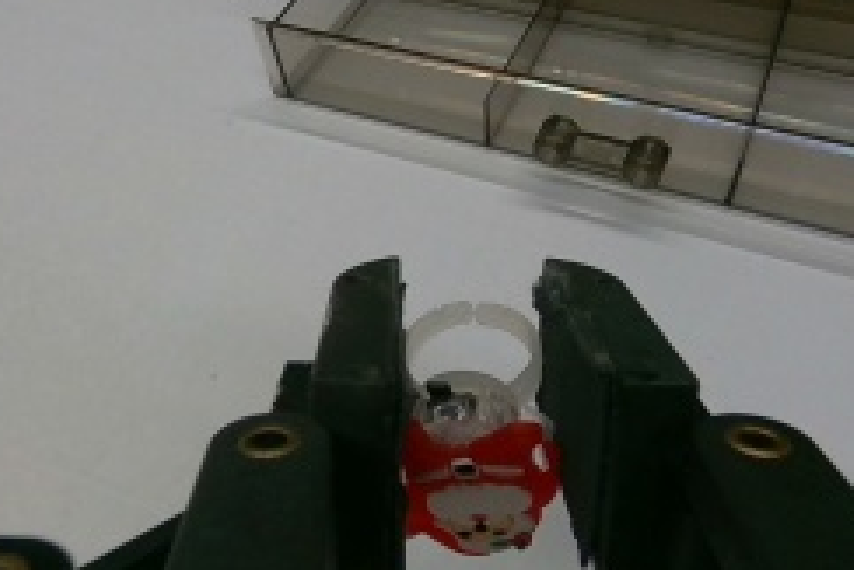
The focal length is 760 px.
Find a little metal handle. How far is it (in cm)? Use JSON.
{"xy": [554, 145], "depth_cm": 21.1}
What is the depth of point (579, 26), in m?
0.27
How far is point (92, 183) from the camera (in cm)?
24.1
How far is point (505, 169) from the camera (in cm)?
22.8
